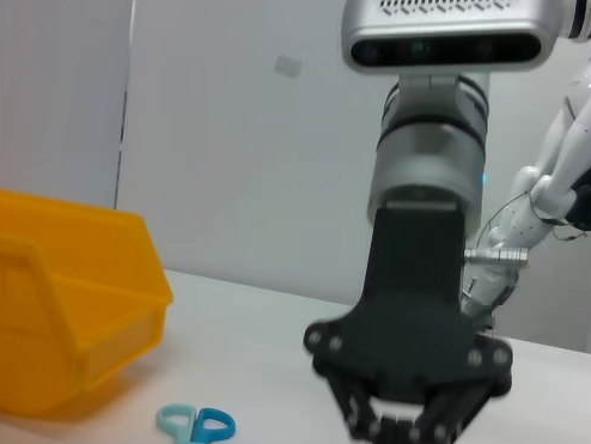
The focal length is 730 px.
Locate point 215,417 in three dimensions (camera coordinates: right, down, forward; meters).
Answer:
(-0.055, 0.134, 0.501)

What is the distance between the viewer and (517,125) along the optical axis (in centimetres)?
234.8

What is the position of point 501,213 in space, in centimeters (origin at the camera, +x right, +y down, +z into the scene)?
(56.9, -2.4, 206.2)

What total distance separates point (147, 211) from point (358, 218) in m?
0.259

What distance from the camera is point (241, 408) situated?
20.81 inches

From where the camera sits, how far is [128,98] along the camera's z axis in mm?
877

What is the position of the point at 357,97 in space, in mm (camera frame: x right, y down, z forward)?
(70, -142, 831)

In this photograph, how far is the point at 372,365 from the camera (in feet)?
1.090

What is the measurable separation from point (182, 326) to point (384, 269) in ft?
1.226

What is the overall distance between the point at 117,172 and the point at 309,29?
292 mm

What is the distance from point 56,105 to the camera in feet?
2.439

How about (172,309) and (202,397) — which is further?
(172,309)

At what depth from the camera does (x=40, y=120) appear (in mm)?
720

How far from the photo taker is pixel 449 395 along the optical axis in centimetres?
32.6

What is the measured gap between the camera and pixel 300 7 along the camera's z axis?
2.717 feet

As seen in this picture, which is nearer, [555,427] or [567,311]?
[555,427]

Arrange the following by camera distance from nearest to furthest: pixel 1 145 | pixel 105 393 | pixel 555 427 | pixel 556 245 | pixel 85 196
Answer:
1. pixel 105 393
2. pixel 555 427
3. pixel 1 145
4. pixel 85 196
5. pixel 556 245

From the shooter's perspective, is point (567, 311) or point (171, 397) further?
point (567, 311)

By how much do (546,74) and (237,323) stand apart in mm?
1864

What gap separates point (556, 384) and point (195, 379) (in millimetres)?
334

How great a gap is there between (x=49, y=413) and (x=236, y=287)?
38.8 cm

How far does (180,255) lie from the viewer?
89.3cm

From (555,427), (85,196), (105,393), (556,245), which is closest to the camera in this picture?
(105,393)
